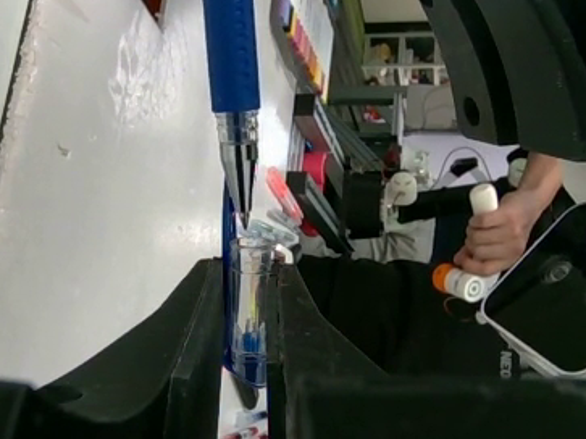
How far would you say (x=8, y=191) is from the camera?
0.295 meters

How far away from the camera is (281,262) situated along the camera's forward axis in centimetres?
13.9

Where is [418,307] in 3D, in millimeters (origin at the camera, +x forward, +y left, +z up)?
(1059, -207, -145)

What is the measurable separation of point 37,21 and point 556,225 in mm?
261

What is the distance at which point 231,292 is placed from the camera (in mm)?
146

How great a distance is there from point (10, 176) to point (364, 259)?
2.979 feet

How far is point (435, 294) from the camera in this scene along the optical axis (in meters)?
1.066

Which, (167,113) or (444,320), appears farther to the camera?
(444,320)

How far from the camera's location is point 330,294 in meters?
1.100

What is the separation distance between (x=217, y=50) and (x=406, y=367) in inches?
38.02

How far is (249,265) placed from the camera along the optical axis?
14.4 centimetres

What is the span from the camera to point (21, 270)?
30.9 cm

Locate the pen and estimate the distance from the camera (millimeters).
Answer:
(230, 36), 123 millimeters

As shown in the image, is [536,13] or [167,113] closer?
[536,13]

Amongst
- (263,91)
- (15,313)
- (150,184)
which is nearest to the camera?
(15,313)

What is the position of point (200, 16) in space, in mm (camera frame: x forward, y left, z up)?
(511, 76, 166)

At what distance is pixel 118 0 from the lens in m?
0.380
